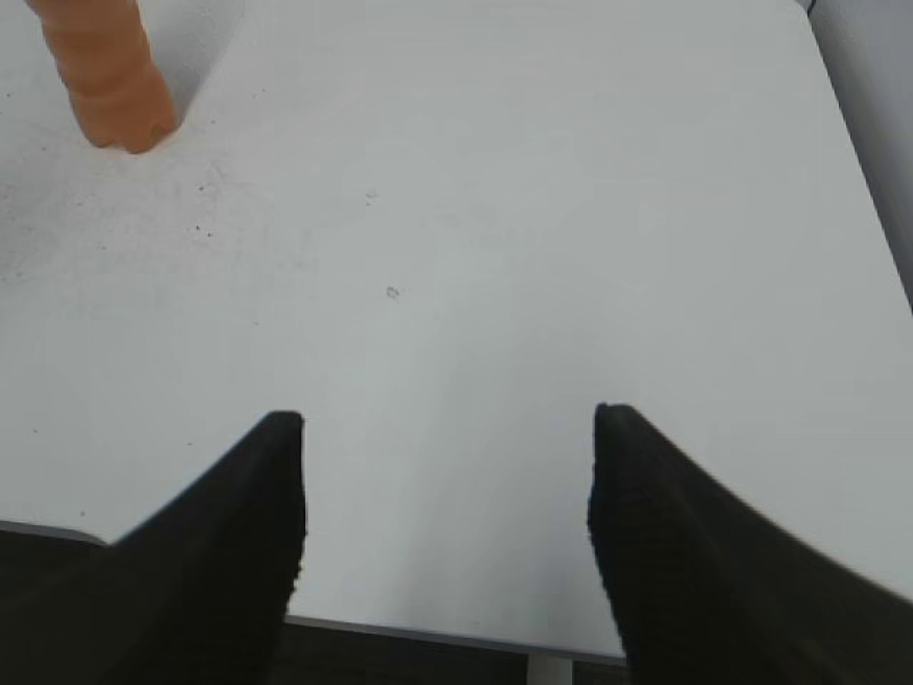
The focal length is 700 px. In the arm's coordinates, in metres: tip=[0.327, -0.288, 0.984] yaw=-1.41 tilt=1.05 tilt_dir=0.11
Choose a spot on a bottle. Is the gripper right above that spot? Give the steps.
Bottle: at (96, 36)
Where the gripper would land: (400, 680)
Gap right in the image ~ -0.187 m
Gap up in the image ~ 0.318 m
Image right, in the arm's axes = (cos(yaw), sin(yaw)) = (cos(-1.41), sin(-1.41)) = (0.160, -0.987)
Image up, in the arm's axes = (-sin(yaw), cos(yaw)) = (0.987, 0.160)
Move = gap right * image right + gap up * image up = -0.187 * (0.160, -0.987) + 0.318 * (0.987, 0.160) = (0.284, 0.235) m
New position = tip + move = (0.327, -0.288) + (0.284, 0.235) = (0.611, -0.053) m
Distance to move = sqrt(0.284**2 + 0.235**2) = 0.369 m
Lined up (within 0.02 m)? 0.369 >= 0.02, so no
